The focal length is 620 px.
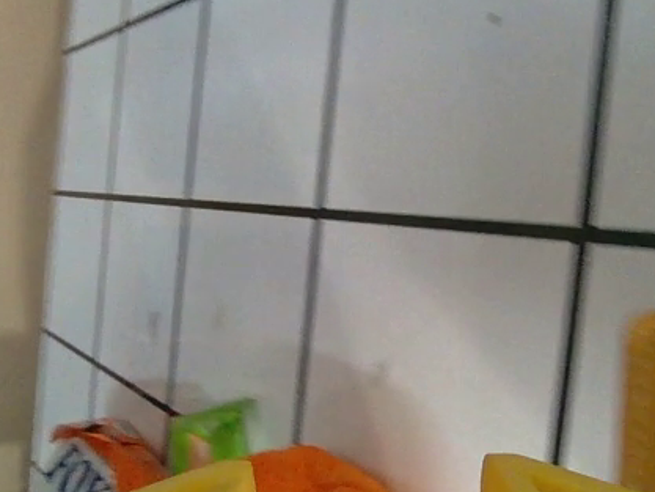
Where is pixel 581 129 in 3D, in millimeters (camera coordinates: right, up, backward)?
(61, 28, -146)

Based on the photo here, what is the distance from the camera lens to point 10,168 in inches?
20.04

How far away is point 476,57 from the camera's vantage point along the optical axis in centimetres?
17.1

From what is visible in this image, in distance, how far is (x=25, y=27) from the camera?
19.87 inches

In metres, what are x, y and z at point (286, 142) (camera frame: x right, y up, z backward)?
(-0.015, 0.039, -0.237)

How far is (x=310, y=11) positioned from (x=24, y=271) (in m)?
0.396

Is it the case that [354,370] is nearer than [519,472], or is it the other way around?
[519,472]

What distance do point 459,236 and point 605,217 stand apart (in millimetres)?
42

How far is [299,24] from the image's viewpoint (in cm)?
23.5

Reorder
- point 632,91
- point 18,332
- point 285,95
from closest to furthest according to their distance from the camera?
point 632,91 → point 285,95 → point 18,332

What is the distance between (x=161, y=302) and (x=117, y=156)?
104mm

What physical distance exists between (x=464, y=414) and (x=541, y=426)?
0.077 ft

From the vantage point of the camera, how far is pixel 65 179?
1.431 ft

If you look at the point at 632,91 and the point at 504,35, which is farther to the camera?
the point at 504,35

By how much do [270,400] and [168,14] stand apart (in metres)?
0.207

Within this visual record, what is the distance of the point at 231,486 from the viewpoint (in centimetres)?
8.1

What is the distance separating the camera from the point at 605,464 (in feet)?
0.446

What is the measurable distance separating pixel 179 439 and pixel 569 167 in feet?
0.629

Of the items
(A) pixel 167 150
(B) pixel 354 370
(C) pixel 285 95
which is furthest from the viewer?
(A) pixel 167 150

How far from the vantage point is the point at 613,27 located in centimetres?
14.1

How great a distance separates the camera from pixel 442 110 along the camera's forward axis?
0.179 meters

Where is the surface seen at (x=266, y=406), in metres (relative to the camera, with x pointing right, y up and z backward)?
(-0.023, -0.061, -0.237)
